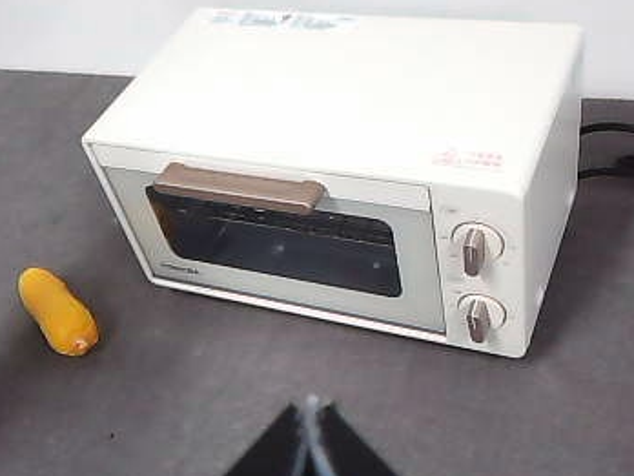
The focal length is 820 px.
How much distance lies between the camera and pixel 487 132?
0.577 m

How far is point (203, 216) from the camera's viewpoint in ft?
2.239

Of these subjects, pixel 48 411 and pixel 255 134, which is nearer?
pixel 255 134

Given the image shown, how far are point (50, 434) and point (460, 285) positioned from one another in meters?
0.375

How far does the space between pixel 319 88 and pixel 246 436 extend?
0.289 metres

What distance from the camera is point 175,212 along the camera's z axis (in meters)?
0.694

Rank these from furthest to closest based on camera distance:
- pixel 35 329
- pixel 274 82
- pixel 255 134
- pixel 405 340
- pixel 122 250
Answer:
pixel 122 250 → pixel 35 329 → pixel 405 340 → pixel 274 82 → pixel 255 134

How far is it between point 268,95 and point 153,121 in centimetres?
9.4

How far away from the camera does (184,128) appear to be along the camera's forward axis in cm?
64.5

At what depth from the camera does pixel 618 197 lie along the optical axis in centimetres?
79.8

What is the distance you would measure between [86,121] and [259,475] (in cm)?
101.1

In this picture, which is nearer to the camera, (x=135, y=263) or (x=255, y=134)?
(x=255, y=134)

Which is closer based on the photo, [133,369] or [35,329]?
[133,369]

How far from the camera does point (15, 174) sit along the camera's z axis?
0.993 m

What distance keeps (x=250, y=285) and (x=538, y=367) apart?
0.840ft

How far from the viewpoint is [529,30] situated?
0.661m

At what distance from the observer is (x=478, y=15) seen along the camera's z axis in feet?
2.912

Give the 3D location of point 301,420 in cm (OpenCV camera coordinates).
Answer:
(-0.2, 2.7, 12.2)

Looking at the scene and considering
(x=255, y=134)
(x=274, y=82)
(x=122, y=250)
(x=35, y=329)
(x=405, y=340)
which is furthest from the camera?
(x=122, y=250)

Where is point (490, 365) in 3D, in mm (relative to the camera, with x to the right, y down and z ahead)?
(145, 107, 682)

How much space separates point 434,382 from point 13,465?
1.182ft

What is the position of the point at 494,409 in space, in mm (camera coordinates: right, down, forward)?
(142, 137, 652)

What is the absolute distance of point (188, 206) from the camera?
68.1cm
